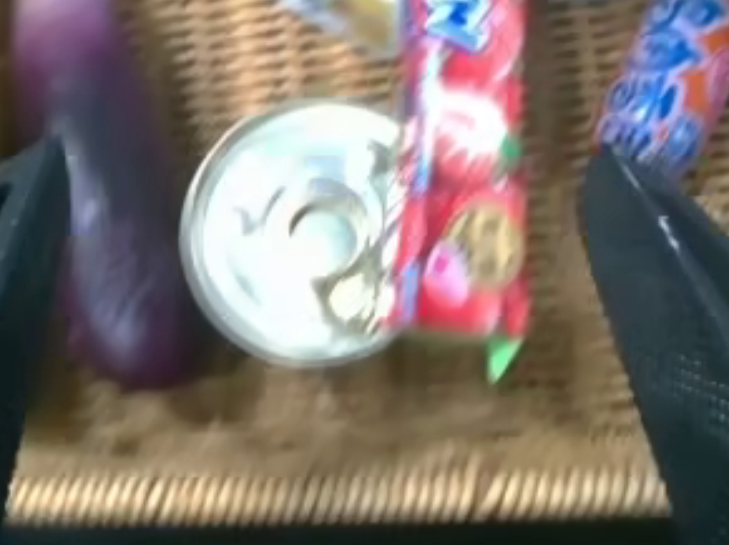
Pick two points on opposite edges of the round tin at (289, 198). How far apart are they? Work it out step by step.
Real span ≈ 6.6 cm
Endpoints: (289, 104), (289, 365)
Span in pixels = 365 - 104 = 261 px
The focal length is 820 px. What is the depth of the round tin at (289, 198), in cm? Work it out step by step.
Distance = focal length × real span / span in pixels = 820 × 6.6 / 261 = 20.7 cm
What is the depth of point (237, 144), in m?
0.211
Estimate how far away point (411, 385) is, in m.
0.230
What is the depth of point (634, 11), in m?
0.246
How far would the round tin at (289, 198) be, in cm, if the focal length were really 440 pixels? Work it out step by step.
Distance = focal length × real span / span in pixels = 440 × 6.6 / 261 = 11.1 cm
